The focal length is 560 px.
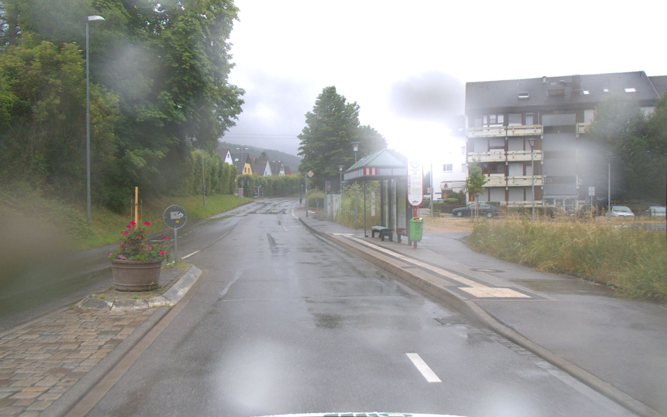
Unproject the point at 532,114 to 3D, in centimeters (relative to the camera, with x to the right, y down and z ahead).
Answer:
(2212, -982, 6412)

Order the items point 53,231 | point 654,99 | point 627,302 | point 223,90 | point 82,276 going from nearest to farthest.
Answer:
1. point 627,302
2. point 82,276
3. point 53,231
4. point 223,90
5. point 654,99

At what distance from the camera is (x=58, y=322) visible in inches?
278

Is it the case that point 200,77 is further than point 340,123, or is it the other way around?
point 340,123

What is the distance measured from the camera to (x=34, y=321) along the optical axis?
722 centimetres

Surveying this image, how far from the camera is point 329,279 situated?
11.3 m

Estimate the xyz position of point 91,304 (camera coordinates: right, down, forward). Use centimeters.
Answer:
(-356, 136, 805)

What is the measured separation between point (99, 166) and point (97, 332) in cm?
2540

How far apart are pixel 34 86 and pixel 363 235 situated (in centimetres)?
1395

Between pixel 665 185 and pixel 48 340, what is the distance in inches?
2292

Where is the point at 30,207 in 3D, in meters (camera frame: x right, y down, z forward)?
(-10.94, 0.07, 19.89)

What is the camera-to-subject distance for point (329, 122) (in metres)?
67.6

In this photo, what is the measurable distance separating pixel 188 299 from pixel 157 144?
23342 mm

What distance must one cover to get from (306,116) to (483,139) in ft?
72.7

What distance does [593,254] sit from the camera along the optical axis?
37.2 ft

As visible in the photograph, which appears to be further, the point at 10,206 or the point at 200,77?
the point at 200,77

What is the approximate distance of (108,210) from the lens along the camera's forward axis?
93.2 ft

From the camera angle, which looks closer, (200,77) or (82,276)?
(82,276)

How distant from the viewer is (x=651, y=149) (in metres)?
54.1

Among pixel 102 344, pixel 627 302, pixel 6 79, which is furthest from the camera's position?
pixel 6 79

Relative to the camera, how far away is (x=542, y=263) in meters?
13.3

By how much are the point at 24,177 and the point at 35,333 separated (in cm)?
1734

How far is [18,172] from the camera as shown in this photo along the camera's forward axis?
21.1m
